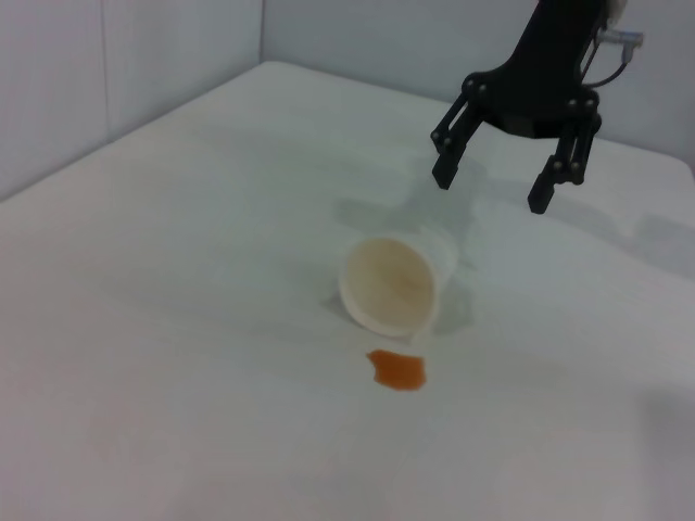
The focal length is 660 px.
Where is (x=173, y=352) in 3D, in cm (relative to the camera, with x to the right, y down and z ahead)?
(-10.3, 5.5, 41.1)

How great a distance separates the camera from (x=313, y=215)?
23.20 inches

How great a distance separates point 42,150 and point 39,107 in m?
0.036

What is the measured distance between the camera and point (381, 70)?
92.8 cm

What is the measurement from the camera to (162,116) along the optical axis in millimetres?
724

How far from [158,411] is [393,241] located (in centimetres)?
18.2

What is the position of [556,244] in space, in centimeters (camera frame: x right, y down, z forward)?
(19.9, -1.7, 61.1)

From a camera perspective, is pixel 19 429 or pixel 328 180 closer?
pixel 19 429

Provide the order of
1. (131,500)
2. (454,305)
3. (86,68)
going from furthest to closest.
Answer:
1. (86,68)
2. (454,305)
3. (131,500)

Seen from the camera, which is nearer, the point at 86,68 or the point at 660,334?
the point at 660,334

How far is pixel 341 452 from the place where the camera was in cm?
36.4

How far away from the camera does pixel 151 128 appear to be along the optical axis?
2.278 feet

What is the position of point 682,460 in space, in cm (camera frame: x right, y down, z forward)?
(20.4, 11.8, 39.8)

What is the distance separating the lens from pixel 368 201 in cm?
62.9

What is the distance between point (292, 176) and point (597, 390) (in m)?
0.345

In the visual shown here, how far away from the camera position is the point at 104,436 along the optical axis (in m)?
0.348

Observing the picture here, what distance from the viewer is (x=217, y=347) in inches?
16.55

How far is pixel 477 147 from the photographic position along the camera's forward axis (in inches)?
31.43

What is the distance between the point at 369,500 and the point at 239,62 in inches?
27.44

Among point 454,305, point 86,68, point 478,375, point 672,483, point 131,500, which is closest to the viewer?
point 131,500

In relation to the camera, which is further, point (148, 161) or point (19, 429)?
point (148, 161)

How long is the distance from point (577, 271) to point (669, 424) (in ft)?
0.588
